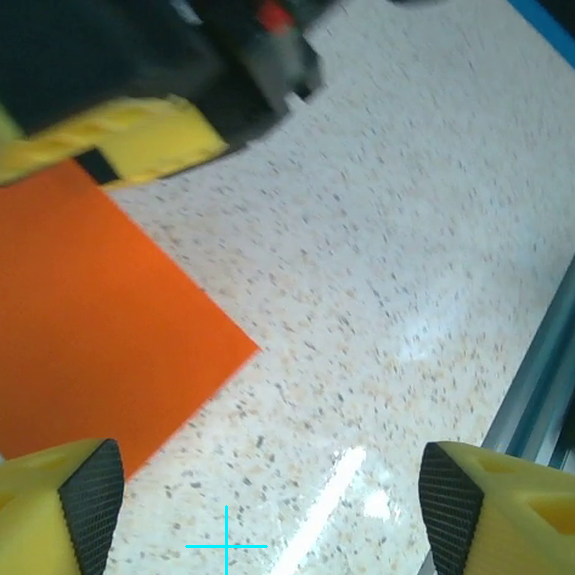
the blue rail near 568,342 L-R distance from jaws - right by 8in
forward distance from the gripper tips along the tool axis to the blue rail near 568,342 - 8in
